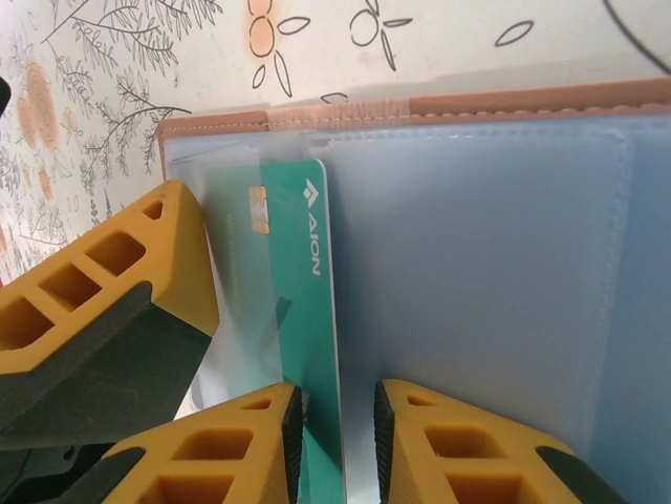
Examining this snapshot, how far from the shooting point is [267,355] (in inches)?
4.15

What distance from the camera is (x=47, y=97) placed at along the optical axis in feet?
0.713

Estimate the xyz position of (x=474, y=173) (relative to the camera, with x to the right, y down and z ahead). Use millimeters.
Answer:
(22, -12, 66)

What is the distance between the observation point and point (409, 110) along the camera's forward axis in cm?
7.7

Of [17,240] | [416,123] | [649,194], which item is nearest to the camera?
[649,194]

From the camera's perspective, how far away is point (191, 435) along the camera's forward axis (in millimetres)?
68

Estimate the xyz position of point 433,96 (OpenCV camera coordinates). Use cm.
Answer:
(1.7, -2.7, 7.3)

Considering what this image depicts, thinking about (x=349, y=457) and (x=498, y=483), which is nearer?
(x=498, y=483)

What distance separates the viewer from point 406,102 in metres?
0.077

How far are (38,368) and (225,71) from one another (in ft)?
0.272

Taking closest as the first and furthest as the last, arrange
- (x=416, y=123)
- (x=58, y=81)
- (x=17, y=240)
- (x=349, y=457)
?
(x=416, y=123), (x=349, y=457), (x=58, y=81), (x=17, y=240)

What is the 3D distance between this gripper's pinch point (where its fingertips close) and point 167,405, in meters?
0.048

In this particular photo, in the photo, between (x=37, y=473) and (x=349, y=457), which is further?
(x=349, y=457)

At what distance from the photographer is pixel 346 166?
8.5 cm

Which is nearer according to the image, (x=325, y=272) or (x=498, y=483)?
(x=498, y=483)

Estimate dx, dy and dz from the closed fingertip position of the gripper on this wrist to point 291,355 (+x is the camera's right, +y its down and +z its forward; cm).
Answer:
(-1.1, -1.0, 0.2)

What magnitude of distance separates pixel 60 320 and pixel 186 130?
0.073 metres

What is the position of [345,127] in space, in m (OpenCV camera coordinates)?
(0.002, -0.026, 0.088)

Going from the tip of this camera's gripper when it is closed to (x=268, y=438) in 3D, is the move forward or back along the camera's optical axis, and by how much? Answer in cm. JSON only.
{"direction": "back", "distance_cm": 2.7}

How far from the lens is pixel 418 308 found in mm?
80

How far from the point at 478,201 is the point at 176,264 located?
0.216 feet

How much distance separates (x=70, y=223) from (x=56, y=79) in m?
0.085

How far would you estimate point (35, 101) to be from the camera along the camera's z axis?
23.5cm

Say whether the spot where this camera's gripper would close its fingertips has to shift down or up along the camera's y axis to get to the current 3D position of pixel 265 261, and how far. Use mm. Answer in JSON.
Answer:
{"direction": "up", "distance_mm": 32}

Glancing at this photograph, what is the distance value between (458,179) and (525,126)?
12 mm

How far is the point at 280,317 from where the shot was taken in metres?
0.098

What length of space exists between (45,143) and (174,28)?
171 mm
